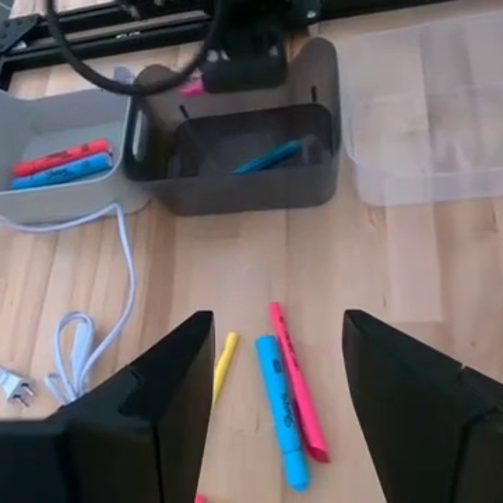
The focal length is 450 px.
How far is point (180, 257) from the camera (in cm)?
45.5
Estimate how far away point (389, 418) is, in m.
0.081
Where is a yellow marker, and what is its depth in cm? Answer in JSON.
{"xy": [225, 366], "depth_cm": 39.8}
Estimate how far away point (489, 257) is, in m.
0.383
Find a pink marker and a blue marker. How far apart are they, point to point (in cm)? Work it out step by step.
Pink marker: at (294, 384), depth ≈ 37.4 cm
Blue marker: at (280, 421), depth ≈ 36.0 cm
Gap across the image ≈ 2.8 cm
Depth gap = 37.4 − 36.0 = 1.4 cm
Total distance = √(gap across the image² + depth gap²) = √(2.8² + 1.4²) = 3.1 cm
